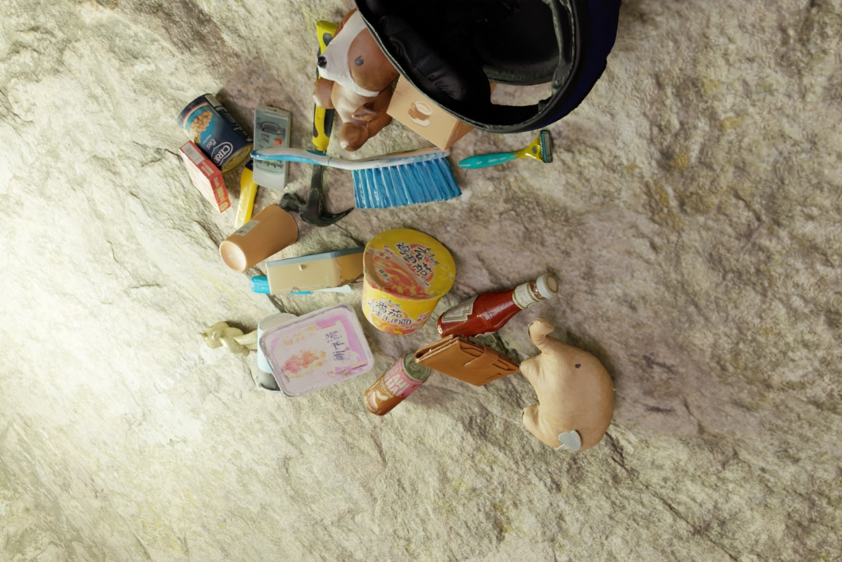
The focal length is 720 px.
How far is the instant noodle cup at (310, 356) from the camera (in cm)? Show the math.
Endpoints: (270, 366), (363, 332)
Actual size ~ 17.3 cm
Apparent size = sqrt((363 - 270)**2 + (366 - 332)**2) = 99 px
Depth = focal length * actual size / apparent size = 720 * 17.3 / 99 = 125.8 cm
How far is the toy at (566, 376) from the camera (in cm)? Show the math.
Endpoints: (547, 320), (547, 445)
Actual size ~ 18.0 cm
Apparent size = 445 - 320 = 125 px
Depth = focal length * actual size / apparent size = 720 * 18.0 / 125 = 103.7 cm
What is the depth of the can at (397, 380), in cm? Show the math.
Endpoints: (368, 411), (419, 364)
Actual size ~ 12.0 cm
Apparent size = sqrt((419 - 368)**2 + (411 - 364)**2) = 69 px
Depth = focal length * actual size / apparent size = 720 * 12.0 / 69 = 125.2 cm
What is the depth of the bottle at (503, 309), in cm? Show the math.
Endpoints: (437, 328), (558, 290)
Actual size ~ 18.6 cm
Apparent size = sqrt((558 - 437)**2 + (328 - 290)**2) = 127 px
Depth = focal length * actual size / apparent size = 720 * 18.6 / 127 = 105.4 cm
